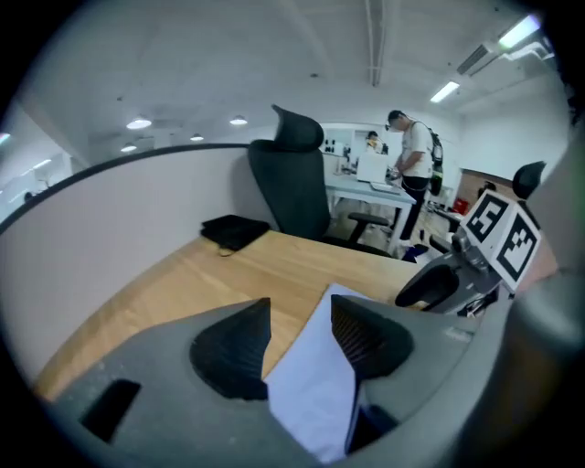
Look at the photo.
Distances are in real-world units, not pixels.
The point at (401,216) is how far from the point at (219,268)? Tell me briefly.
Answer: Straight-line distance, the point at (219,268) to the point at (401,216): 107.8cm.
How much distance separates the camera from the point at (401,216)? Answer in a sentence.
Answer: From the viewpoint of this photo, the point at (401,216) is 83.4cm away.
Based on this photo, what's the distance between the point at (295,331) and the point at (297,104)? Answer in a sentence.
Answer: The real-world distance between the point at (295,331) and the point at (297,104) is approximately 557.0cm.
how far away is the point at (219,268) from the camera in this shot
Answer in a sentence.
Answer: The estimated depth of the point at (219,268) from the camera is 25.1cm.
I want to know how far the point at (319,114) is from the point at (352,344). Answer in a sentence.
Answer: As the crow flies, the point at (319,114) to the point at (352,344) is 538.3cm.
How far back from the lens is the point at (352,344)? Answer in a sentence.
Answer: The z-distance from the camera to the point at (352,344) is 6.1cm.
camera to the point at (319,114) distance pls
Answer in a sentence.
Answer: The z-distance from the camera to the point at (319,114) is 371.4cm.
